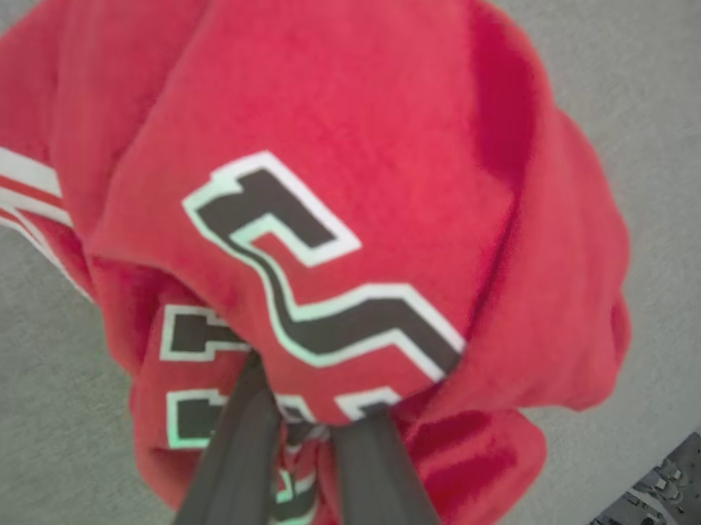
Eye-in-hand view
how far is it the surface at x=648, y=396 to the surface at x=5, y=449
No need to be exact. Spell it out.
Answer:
Twenty-eight centimetres.
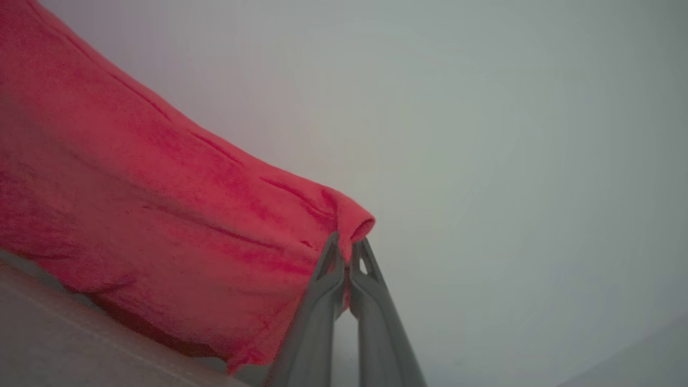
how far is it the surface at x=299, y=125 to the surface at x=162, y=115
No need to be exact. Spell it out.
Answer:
Eight centimetres.
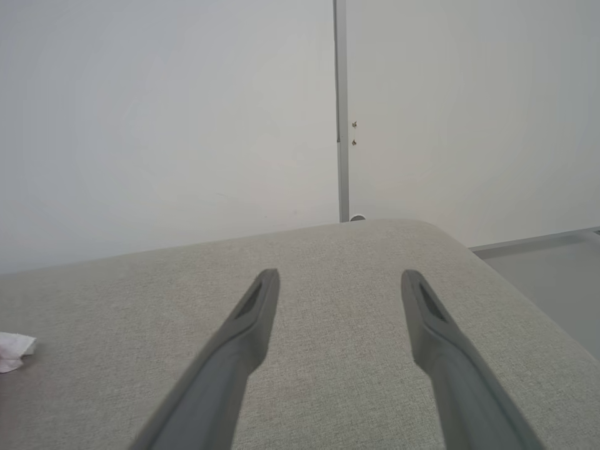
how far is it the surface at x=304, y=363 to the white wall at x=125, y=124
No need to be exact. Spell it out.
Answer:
Forty-nine centimetres.
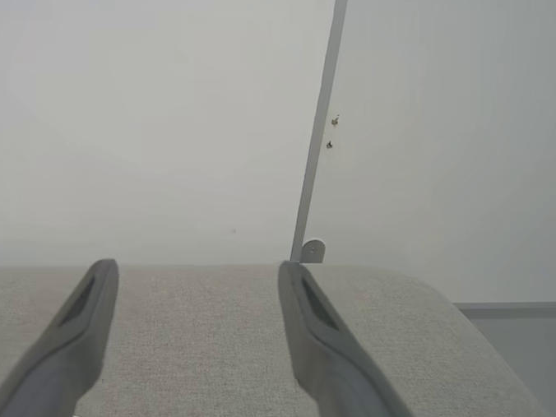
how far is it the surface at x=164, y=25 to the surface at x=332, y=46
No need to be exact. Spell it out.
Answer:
Twenty-two centimetres.
